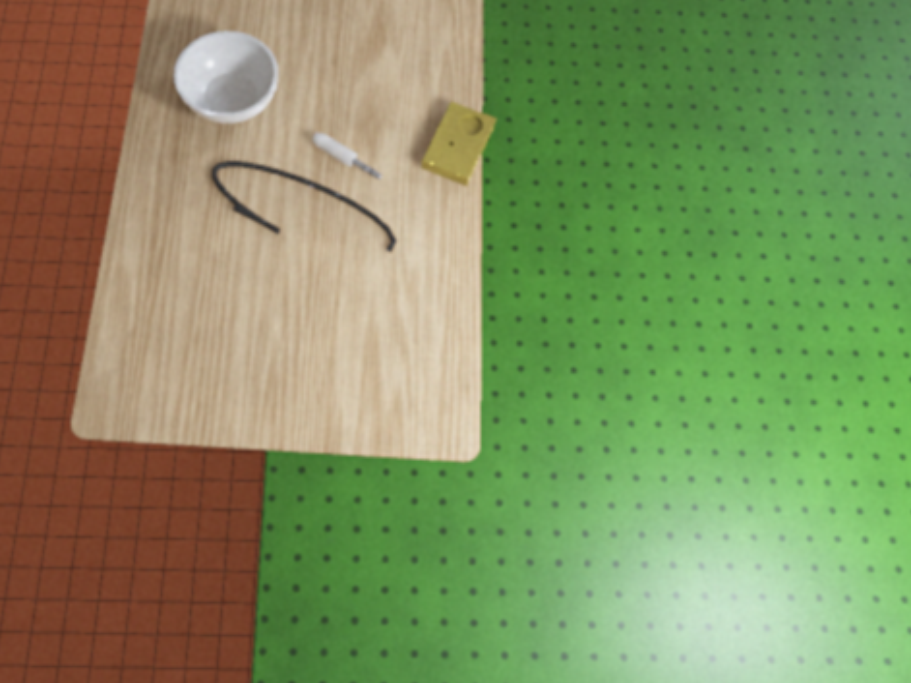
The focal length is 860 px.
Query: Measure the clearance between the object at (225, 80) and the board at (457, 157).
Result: 5.7 inches
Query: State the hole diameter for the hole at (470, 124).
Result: 0.9 inches
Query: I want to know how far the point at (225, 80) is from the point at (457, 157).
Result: 8.9 inches
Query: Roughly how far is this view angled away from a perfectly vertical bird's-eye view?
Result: 21 deg
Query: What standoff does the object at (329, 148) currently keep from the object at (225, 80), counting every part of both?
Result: 1.9 inches
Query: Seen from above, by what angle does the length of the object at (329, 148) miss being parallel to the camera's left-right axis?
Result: 32 deg
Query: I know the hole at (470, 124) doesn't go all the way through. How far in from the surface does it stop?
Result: 0.2 inches
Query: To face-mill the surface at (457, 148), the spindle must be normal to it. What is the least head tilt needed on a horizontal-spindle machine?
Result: 89 deg
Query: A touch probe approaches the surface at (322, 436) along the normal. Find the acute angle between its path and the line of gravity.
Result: 0 deg
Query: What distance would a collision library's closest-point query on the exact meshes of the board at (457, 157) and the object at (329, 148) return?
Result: 1.5 inches
